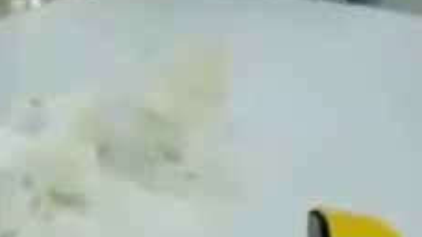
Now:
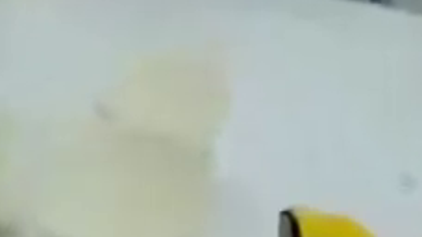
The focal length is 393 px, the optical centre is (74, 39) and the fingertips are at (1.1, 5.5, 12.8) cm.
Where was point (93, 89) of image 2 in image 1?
[113, 91]
